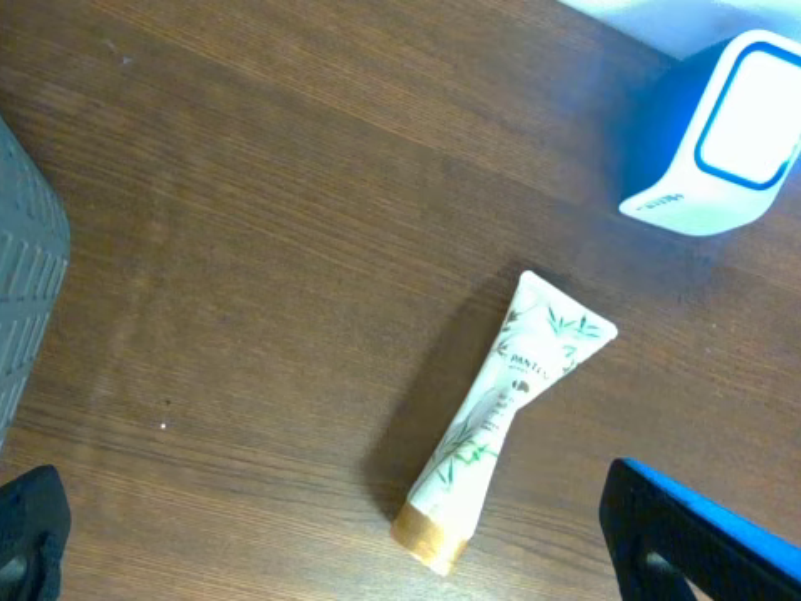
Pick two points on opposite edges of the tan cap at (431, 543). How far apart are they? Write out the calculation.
Actual size ~ 4.4 cm
Opposite edges: (396, 520), (454, 559)
Apparent size = sqrt((454 - 396)**2 + (559 - 520)**2) = 70 px
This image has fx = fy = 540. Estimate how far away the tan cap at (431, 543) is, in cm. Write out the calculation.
Distance from the camera = focal length * actual size / apparent size = 540 * 4.4 / 70 = 33.9 cm
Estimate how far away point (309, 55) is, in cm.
38.3
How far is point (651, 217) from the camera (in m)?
0.426
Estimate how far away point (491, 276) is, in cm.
41.0
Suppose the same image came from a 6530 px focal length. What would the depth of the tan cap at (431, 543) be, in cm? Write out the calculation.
Distance from the camera = focal length * actual size / apparent size = 6530 * 4.4 / 70 = 410.5 cm
